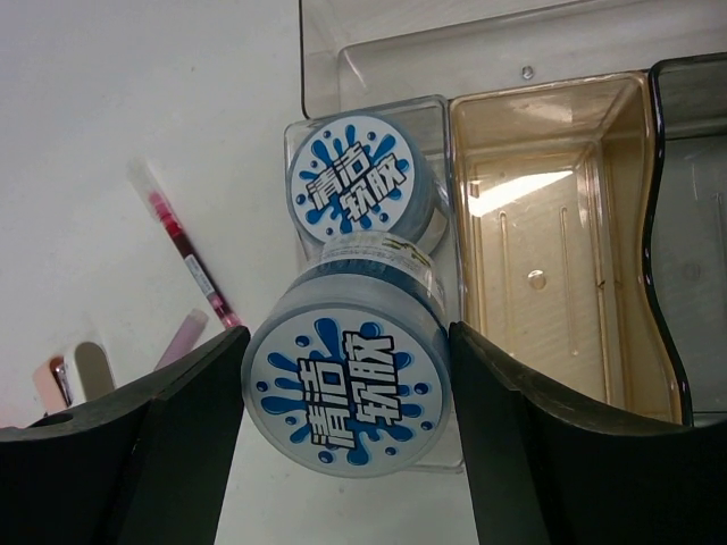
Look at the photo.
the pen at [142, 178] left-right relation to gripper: Left.
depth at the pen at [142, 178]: 12 in.
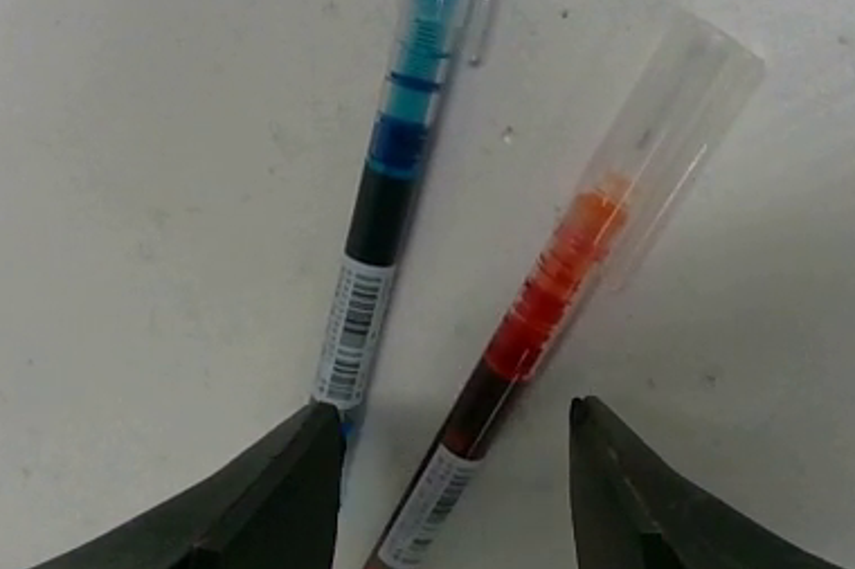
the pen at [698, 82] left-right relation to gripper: Right.
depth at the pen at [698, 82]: 5 in.
